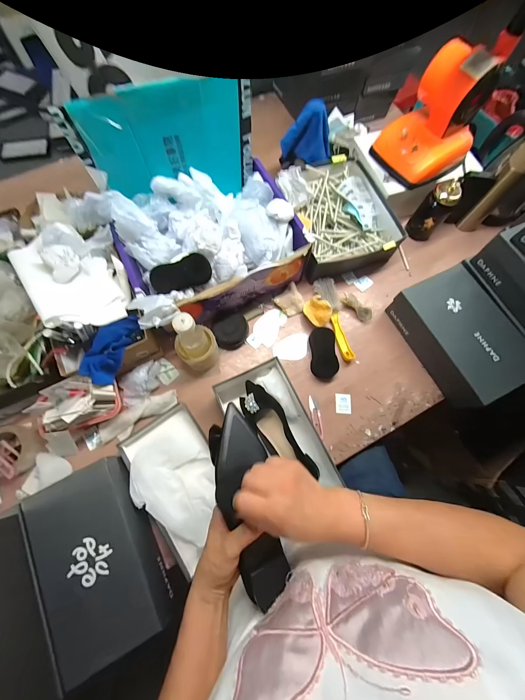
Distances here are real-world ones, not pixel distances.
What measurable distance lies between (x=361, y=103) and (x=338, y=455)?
3.475ft

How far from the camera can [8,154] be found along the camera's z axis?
1817 mm

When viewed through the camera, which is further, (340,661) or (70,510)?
(70,510)

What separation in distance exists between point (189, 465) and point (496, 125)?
45.80 inches

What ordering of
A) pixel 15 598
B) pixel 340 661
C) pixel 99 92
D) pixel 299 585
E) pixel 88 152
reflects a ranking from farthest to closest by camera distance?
1. pixel 88 152
2. pixel 99 92
3. pixel 15 598
4. pixel 299 585
5. pixel 340 661

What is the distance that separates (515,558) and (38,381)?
772 millimetres

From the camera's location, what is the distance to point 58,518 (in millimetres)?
476

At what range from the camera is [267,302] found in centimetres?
71.3

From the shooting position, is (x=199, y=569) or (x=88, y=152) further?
(x=88, y=152)

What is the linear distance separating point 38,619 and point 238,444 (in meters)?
0.446

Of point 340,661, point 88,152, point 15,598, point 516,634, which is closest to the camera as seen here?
point 516,634

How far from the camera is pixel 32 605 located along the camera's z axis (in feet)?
1.377

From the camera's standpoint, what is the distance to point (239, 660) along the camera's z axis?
21.9 cm

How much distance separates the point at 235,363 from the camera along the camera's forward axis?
675mm

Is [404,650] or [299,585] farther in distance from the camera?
[299,585]

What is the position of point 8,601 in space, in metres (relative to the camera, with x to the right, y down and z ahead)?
(-0.372, 0.368, 0.387)

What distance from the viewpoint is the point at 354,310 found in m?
0.713

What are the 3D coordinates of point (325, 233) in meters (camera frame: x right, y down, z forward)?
(0.172, -0.318, 0.723)

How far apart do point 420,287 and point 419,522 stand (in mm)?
501

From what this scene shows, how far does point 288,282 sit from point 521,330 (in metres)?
0.544

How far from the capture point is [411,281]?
73.6 centimetres

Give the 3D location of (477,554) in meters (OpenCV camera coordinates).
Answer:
(0.217, 0.206, 0.266)

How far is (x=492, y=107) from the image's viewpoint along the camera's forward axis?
0.721 metres
